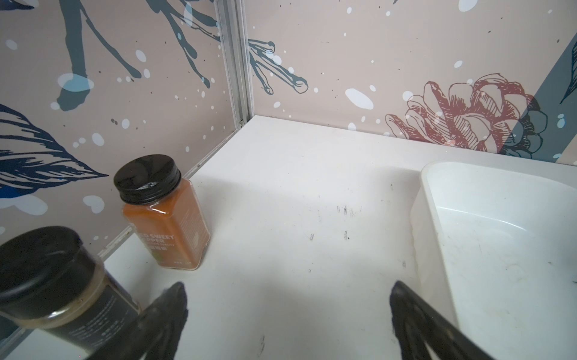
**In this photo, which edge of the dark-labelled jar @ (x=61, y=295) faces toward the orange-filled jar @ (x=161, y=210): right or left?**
right

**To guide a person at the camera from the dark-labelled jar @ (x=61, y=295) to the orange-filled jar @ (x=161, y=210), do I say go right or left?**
right

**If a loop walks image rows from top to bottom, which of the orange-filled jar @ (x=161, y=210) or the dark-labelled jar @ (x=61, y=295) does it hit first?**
the orange-filled jar

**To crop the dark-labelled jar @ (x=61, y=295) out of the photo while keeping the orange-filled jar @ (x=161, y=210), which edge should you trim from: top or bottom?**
bottom

